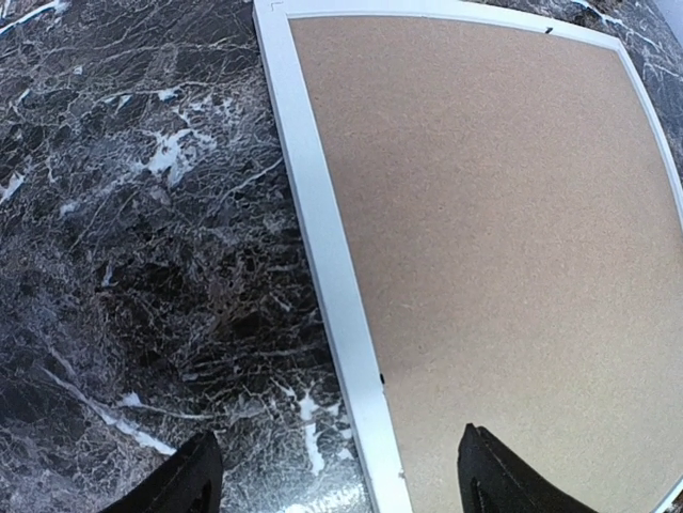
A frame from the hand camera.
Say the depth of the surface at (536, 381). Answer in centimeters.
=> Roughly 16.5 cm.
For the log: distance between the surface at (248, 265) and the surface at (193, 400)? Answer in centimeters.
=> Roughly 6.4 cm.
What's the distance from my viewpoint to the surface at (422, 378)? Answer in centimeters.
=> Roughly 15.3 cm.
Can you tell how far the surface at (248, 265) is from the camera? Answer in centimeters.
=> Roughly 15.5 cm.
